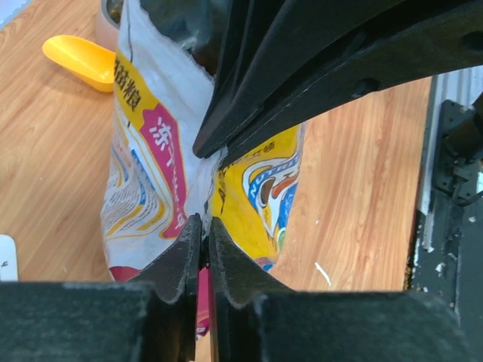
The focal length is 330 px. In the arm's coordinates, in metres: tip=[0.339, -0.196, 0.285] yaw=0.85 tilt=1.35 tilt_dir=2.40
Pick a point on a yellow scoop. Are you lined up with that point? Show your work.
Yellow scoop: at (81, 56)
Going straight down, the gripper lands at: (182, 298)
Error right in the image ≈ -0.159 m
Error up in the image ≈ 0.310 m
Image right, in the arm's axes = (cos(yaw), sin(yaw)) = (cos(0.85), sin(0.85)) = (0.660, 0.751)
Image up, in the arm's axes = (-sin(yaw), cos(yaw)) = (-0.751, 0.660)
Move = error right · image right + error up · image up = -0.159 · (0.660, 0.751) + 0.310 · (-0.751, 0.660) = (-0.338, 0.085) m
Goal = tip + move = (0.339, -0.196) + (-0.338, 0.085) = (0.001, -0.111) m
Length of the move = √((-0.338)² + 0.085²) = 0.349 m
Lined up (within 0.02 m)? 0.349 ≥ 0.02, so no
